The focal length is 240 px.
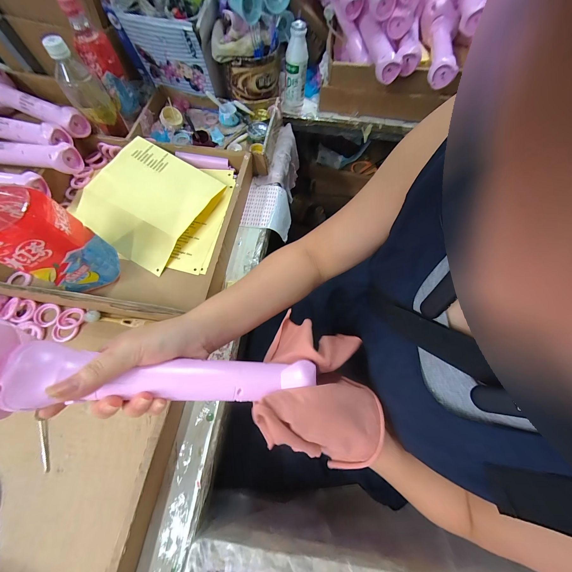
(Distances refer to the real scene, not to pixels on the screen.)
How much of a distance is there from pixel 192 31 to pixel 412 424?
2.314ft

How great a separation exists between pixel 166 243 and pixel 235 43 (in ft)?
1.413

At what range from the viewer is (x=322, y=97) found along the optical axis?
1.917 feet

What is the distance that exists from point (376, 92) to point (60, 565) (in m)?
0.941

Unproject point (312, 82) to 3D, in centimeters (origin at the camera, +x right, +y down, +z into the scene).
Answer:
(7.1, -54.5, 65.1)

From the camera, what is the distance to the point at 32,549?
282 mm

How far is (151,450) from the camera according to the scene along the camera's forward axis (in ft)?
0.917

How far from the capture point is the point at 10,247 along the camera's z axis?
28.3 centimetres

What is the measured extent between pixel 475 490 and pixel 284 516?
30.6cm

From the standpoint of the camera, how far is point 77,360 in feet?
0.678

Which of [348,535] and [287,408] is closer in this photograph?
[287,408]

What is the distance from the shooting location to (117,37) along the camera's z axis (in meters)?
0.492

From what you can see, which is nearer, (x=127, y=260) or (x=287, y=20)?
(x=127, y=260)

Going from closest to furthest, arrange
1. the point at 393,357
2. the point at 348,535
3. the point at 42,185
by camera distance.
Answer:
the point at 393,357, the point at 348,535, the point at 42,185

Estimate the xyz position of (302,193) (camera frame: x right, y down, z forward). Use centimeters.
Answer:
(6.2, -34.8, 92.0)

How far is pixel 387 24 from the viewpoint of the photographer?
1.649 ft

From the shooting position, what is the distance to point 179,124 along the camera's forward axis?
0.555 meters

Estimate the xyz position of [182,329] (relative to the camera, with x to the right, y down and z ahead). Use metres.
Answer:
(-0.100, 0.042, 0.234)

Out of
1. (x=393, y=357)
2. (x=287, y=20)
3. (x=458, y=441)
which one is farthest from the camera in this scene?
(x=287, y=20)

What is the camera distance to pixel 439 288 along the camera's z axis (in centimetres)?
21.4

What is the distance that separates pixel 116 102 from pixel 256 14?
32.7 centimetres

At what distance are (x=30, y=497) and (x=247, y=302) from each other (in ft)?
1.186

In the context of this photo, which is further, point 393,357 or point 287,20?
point 287,20
